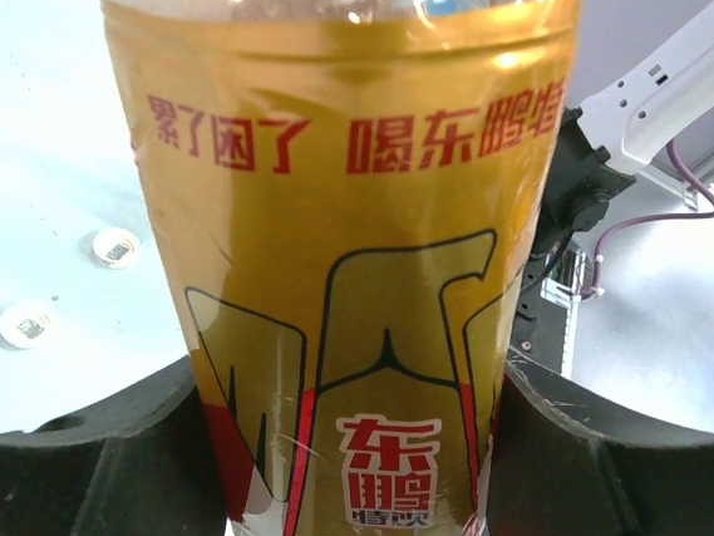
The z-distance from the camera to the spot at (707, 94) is 35 centimetres.
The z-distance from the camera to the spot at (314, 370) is 8 centimetres.
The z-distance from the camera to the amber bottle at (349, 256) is 7 centimetres.
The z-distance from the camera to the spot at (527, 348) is 45 centimetres.
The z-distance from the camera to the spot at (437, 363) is 8 centimetres.
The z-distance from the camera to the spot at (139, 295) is 37 centimetres.
